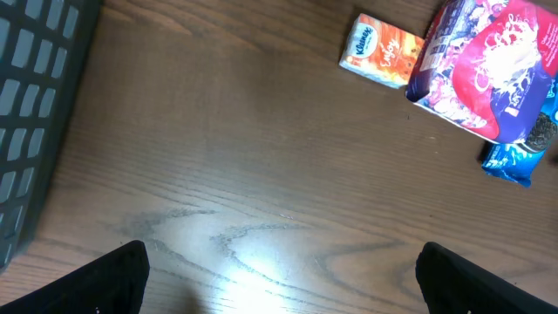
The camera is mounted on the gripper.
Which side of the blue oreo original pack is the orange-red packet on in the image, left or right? left
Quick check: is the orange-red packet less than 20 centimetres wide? yes
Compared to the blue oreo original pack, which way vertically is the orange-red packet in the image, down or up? up
